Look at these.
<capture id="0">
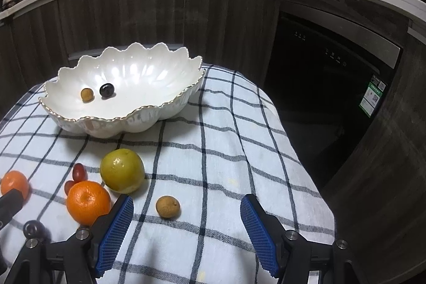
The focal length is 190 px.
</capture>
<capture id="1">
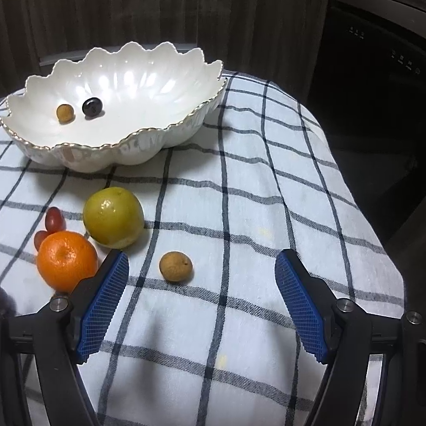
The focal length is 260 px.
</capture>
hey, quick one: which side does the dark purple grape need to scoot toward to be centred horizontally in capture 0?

right

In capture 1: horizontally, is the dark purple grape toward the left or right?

left

